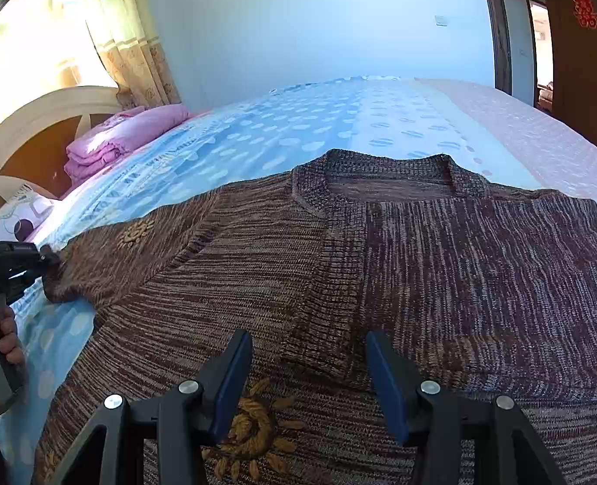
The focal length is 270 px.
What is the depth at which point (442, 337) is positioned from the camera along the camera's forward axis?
0.359 feet

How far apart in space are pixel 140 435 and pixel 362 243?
0.159 meters

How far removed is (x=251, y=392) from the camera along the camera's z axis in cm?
11.0

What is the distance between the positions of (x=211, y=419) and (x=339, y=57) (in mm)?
2258

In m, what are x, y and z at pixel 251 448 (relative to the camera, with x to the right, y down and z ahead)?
(-0.022, 0.089, 0.089)

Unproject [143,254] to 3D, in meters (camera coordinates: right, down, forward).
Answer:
(-0.159, 0.009, 0.241)

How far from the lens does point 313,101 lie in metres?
0.681

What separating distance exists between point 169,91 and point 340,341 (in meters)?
2.107

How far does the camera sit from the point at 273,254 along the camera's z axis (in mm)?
181

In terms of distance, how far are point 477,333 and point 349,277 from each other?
0.264 ft

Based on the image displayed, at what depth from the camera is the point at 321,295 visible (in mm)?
149

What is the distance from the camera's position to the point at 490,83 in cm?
146.6

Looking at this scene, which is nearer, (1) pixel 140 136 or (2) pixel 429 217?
(2) pixel 429 217

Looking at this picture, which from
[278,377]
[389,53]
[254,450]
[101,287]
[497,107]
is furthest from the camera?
[389,53]

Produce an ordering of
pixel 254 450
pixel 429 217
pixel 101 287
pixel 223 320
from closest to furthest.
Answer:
pixel 254 450, pixel 223 320, pixel 429 217, pixel 101 287

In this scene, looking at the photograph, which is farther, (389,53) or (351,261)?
(389,53)

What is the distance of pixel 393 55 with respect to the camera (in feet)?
5.221

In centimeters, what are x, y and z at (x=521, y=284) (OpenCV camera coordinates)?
(13.0, 2.1, 11.3)

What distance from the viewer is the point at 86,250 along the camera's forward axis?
0.295 m

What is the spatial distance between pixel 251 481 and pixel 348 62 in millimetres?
2274

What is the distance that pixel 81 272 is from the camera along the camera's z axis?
0.252m

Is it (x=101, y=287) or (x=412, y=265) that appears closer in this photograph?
(x=412, y=265)

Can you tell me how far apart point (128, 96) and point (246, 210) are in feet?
5.377
